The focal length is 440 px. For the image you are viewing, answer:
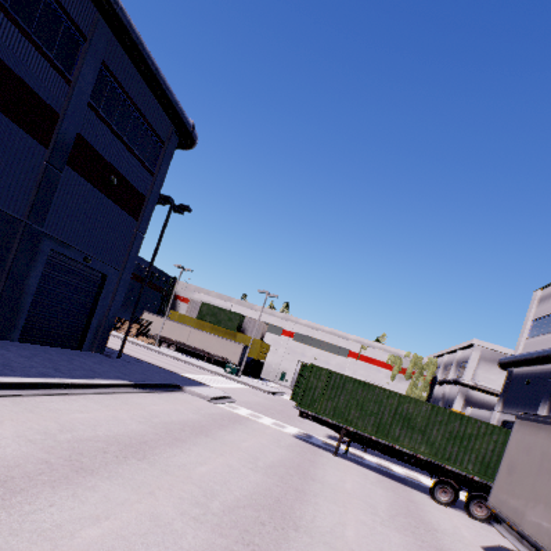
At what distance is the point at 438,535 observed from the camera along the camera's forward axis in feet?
40.0

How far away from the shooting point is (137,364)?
25.6 meters

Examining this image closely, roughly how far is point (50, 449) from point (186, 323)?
56.6m

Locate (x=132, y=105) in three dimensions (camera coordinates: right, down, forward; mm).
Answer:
(-7143, -8108, 22587)

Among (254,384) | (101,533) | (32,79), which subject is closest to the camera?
(101,533)

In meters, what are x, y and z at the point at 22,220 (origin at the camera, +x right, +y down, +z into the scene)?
(-9.97, -2.07, 16.98)

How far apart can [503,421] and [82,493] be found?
34555 millimetres

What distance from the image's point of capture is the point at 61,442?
8.63 metres

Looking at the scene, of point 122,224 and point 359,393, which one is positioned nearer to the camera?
point 359,393

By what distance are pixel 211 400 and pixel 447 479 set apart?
11.6 meters

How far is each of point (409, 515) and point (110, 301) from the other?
1868cm

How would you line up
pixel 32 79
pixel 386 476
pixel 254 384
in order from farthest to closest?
pixel 254 384 > pixel 386 476 > pixel 32 79

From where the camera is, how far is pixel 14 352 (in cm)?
1548

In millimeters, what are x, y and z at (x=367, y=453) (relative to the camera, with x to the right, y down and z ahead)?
(5127, 10124, 24344)

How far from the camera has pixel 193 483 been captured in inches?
356

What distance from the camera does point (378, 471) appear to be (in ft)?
64.1

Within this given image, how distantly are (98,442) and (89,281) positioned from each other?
14999 millimetres

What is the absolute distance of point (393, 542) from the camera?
10078mm

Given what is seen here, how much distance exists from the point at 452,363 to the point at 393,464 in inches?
2450

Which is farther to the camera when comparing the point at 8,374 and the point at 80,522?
the point at 8,374

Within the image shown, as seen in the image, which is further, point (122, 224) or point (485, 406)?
point (485, 406)

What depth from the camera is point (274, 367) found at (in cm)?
7074

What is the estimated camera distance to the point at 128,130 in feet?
75.2
